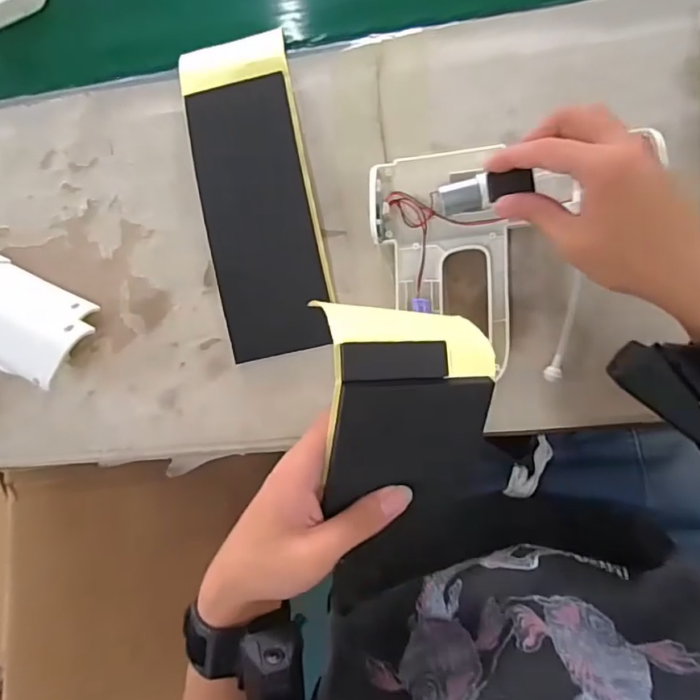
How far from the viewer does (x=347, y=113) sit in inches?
17.62

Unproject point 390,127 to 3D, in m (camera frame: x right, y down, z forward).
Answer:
(0.034, -0.191, 0.446)

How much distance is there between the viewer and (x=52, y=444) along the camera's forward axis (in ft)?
1.619

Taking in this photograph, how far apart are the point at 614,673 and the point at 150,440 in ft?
1.246

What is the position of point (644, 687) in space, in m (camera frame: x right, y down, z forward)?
(0.162, 0.185, 0.309)

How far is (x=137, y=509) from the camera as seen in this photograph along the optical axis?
1.820 feet

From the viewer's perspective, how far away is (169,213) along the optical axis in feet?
1.558

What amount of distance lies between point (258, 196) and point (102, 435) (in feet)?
0.833

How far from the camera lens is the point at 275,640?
0.311m

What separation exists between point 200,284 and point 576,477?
41.6 centimetres

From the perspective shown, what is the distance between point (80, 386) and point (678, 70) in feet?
1.865

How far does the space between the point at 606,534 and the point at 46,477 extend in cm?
53.6

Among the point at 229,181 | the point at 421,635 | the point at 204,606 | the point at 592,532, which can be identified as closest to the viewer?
the point at 204,606

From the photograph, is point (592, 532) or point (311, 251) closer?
point (311, 251)

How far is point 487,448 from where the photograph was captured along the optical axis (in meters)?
0.565

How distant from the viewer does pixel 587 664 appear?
0.331 meters

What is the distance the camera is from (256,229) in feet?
1.473

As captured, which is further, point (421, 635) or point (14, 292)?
point (14, 292)

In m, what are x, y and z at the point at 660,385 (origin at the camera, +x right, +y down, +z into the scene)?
(0.190, 0.020, 0.330)

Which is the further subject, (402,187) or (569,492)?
(569,492)

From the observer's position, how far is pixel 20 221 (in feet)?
1.659

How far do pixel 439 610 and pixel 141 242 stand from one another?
397 mm

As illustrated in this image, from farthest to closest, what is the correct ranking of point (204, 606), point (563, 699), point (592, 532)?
1. point (592, 532)
2. point (204, 606)
3. point (563, 699)
